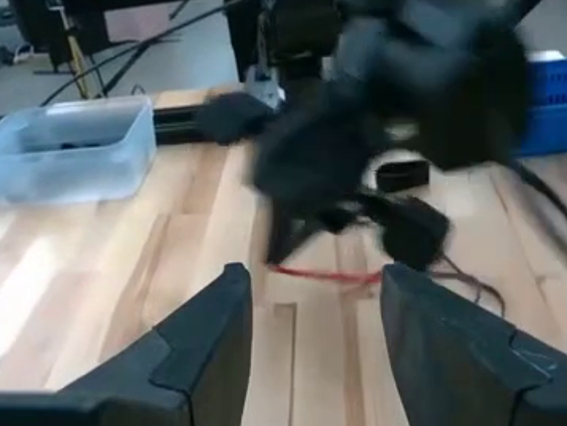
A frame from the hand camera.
the surface at (x=294, y=361) or the surface at (x=151, y=196) nearer to camera
Answer: the surface at (x=294, y=361)
Tell me how far into the scene the surface at (x=37, y=358) sits, measured from the camera.
Answer: ~14.9 inches
Of the two, the surface at (x=169, y=204) and the surface at (x=215, y=32), which one is farther back?
Answer: the surface at (x=215, y=32)
Using depth, how far is the surface at (x=491, y=266) from the surface at (x=37, y=358)?
Answer: ~13.7 inches
what depth is the surface at (x=57, y=309) at
Answer: ~16.5 inches
Find the depth of the surface at (x=491, y=266).
Answer: ~15.7 inches
In the actual world, the surface at (x=294, y=361) is how far from the surface at (x=57, y=309)?
Answer: ~8.1 inches
What is the direct line distance between the surface at (x=151, y=196) and the surface at (x=215, y=32)?
Answer: ~146.6 inches
